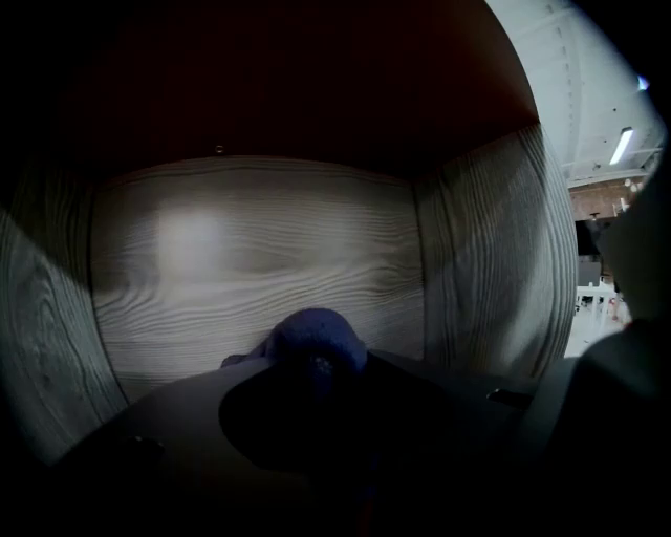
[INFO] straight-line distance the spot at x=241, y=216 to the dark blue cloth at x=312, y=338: 8.8 cm
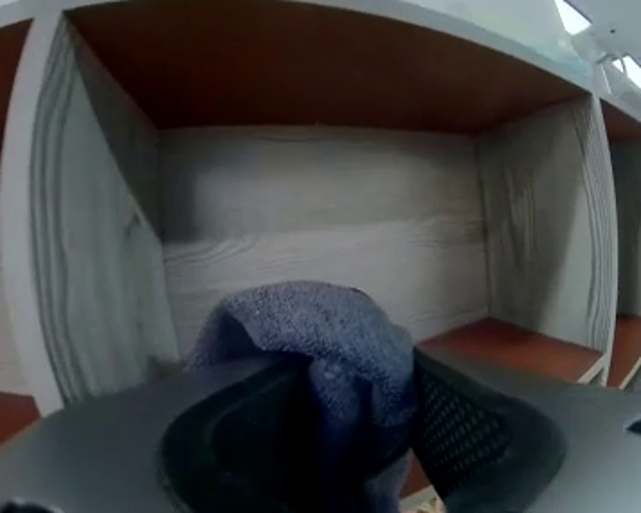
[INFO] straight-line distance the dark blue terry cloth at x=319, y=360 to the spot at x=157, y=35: 13.4 cm
